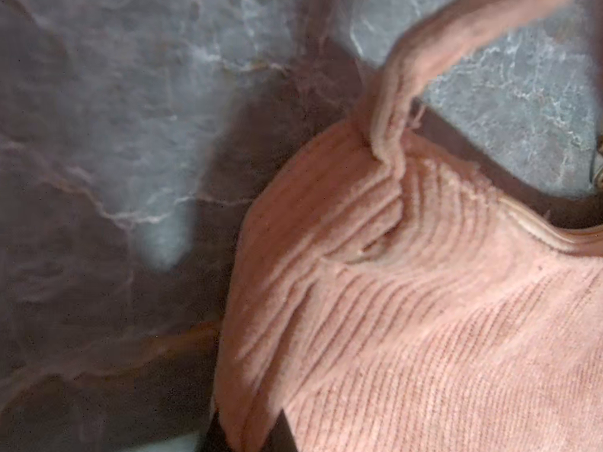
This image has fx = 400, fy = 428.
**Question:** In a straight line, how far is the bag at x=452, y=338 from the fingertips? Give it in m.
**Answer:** 0.060 m.

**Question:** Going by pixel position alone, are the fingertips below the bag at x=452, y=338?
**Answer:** Yes.

